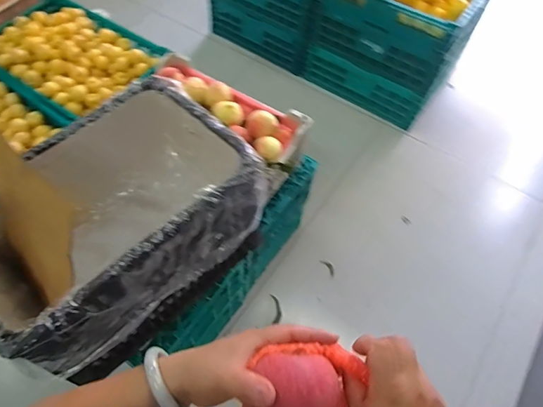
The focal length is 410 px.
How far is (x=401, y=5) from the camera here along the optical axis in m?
1.45

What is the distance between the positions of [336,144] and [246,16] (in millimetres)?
783

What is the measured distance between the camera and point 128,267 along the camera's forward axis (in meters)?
0.60

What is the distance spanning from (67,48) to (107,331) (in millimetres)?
1068

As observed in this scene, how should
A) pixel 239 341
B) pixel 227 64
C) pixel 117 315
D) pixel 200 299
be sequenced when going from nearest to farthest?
pixel 239 341 < pixel 117 315 < pixel 200 299 < pixel 227 64

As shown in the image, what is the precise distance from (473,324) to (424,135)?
125.6cm

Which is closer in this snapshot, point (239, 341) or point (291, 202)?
point (239, 341)

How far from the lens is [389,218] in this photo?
1582 mm

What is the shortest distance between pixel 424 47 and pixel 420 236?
0.67m

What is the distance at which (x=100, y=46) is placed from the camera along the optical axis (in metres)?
1.35

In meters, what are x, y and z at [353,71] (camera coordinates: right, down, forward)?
(0.341, -0.554, 1.746)

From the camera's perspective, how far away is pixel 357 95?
6.071ft

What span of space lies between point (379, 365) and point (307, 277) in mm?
1137

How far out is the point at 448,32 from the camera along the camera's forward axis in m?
1.43

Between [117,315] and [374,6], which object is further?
[374,6]

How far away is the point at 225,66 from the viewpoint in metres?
2.05

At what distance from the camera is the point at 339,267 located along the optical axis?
4.863 feet

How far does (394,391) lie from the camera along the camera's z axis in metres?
0.34

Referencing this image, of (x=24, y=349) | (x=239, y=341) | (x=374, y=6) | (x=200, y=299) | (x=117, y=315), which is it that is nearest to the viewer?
(x=239, y=341)

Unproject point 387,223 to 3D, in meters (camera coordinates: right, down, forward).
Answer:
(0.429, 0.075, 1.566)

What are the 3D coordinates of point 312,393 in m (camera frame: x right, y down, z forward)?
(0.033, 0.151, 0.329)

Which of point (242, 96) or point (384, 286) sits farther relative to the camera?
point (384, 286)

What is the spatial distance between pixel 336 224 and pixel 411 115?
60.5cm
